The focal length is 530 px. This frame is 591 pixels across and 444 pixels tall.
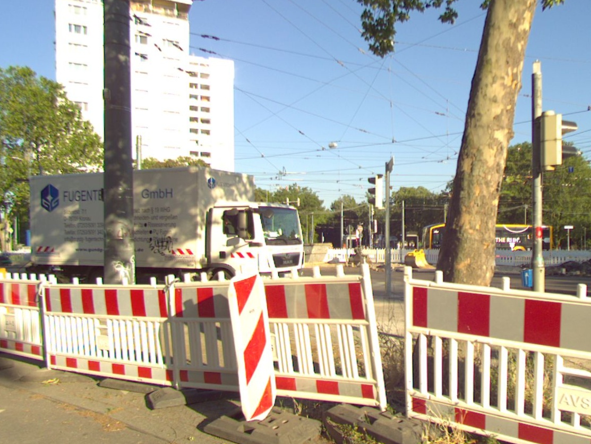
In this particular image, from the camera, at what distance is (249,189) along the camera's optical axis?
15.9 m

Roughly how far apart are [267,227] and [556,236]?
41.5 meters

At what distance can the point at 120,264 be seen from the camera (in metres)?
12.8

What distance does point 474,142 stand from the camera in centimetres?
400

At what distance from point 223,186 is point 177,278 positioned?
105 inches

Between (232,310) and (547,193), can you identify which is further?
(547,193)

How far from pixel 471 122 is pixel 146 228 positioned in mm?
11691

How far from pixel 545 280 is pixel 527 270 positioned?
6205mm

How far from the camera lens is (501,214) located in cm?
7585

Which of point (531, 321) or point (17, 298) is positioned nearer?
point (17, 298)

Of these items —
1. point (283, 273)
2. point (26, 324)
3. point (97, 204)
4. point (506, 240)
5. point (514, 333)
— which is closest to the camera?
point (514, 333)

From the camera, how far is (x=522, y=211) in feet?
240

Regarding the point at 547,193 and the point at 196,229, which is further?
the point at 547,193

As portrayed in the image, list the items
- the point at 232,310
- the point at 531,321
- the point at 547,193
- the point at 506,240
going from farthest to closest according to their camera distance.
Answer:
1. the point at 547,193
2. the point at 506,240
3. the point at 232,310
4. the point at 531,321

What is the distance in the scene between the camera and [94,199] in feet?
50.7

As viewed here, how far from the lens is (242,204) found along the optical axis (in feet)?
50.7

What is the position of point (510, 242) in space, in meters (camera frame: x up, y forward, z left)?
(-1.76, 46.36, -19.61)

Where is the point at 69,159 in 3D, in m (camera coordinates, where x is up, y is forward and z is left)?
(5.93, 56.35, 22.06)

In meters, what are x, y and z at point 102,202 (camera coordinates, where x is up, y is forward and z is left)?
(0.48, 15.31, 5.20)

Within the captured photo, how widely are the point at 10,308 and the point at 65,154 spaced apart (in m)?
51.4

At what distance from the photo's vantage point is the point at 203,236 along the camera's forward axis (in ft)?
45.8

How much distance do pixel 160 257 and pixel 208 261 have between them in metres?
1.42

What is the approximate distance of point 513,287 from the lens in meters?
18.1
